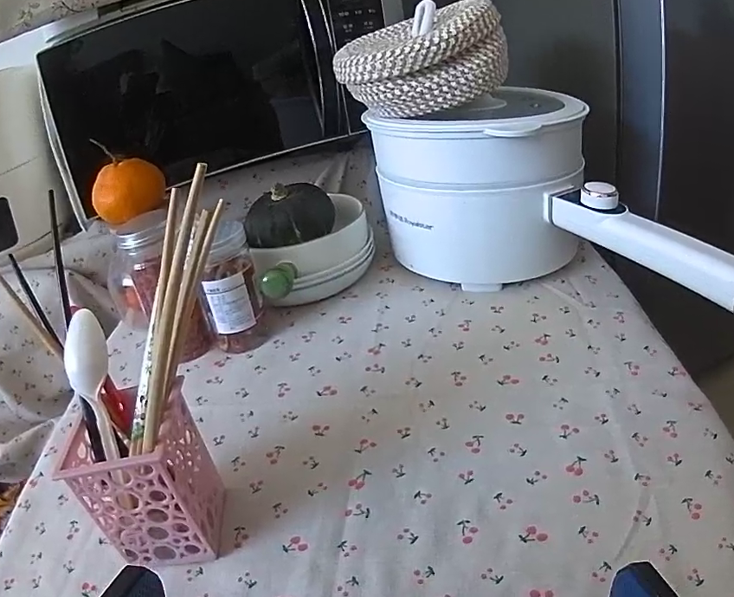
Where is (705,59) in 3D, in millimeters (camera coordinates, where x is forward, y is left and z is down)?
(502, -389, -313)

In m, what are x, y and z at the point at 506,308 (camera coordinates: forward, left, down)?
(0.512, -0.136, 0.008)

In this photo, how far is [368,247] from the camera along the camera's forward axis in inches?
22.94

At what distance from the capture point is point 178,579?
29.6cm

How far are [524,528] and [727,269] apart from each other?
24.8cm

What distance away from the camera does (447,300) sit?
1.779 feet

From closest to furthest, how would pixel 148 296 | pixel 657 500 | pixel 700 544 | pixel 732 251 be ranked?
pixel 700 544
pixel 657 500
pixel 148 296
pixel 732 251

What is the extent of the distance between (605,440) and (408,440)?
14.5cm

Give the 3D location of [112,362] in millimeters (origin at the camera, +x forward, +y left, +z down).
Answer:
(541, 281, 59)

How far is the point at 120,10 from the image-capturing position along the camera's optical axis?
0.537 meters

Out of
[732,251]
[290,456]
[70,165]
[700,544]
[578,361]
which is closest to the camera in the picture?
[700,544]

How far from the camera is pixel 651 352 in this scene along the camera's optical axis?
42.4cm

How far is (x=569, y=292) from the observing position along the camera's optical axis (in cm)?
52.2

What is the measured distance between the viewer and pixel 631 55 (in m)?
0.520

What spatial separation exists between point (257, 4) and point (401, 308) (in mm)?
433

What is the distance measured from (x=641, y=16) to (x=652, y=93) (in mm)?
93

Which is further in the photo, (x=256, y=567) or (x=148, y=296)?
(x=148, y=296)

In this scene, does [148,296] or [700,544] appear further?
[148,296]

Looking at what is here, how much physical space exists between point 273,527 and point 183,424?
3.57 inches

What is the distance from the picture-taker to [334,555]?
11.79 inches

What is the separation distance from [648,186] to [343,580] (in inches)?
21.44

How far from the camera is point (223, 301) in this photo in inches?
19.11

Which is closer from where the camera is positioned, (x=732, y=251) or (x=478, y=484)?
(x=478, y=484)
